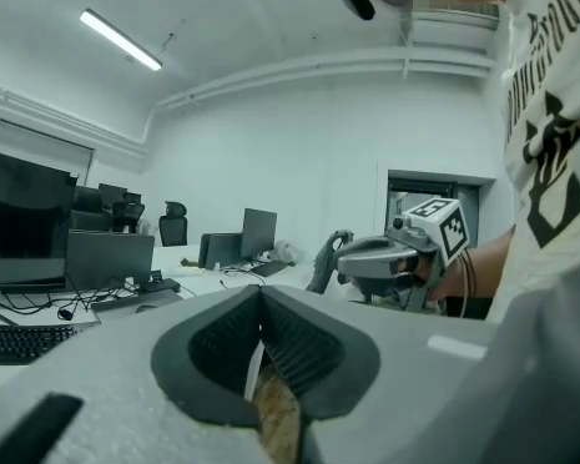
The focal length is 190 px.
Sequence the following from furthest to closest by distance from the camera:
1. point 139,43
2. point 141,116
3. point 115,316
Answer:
1. point 141,116
2. point 139,43
3. point 115,316

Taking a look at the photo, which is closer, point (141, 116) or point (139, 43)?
point (139, 43)

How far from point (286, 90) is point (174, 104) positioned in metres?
2.015

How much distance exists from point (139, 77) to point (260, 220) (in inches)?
139.40

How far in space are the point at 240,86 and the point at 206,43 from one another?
0.866m

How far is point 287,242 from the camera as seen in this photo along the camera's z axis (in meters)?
1.892

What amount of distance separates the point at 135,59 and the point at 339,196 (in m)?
3.232

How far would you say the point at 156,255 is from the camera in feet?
3.993

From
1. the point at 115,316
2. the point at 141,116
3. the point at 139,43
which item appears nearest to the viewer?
the point at 115,316

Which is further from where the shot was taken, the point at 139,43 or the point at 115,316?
the point at 139,43

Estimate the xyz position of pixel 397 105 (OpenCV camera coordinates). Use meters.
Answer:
(1.237, -1.313, 1.675)

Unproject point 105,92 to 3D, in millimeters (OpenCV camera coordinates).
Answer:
(-2951, -2143, 1607)

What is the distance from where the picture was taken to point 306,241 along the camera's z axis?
2.042 metres

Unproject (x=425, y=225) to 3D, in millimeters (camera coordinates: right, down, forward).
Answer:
(186, -3, 238)

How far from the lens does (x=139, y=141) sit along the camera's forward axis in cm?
233.0

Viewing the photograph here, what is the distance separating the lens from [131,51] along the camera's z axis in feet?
3.449

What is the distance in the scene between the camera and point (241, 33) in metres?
1.522

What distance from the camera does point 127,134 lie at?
7.464 ft

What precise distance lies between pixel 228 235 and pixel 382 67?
7.331 feet

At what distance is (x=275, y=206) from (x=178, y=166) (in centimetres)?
193.6

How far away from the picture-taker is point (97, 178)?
2.213 meters

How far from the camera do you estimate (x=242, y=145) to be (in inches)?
89.96
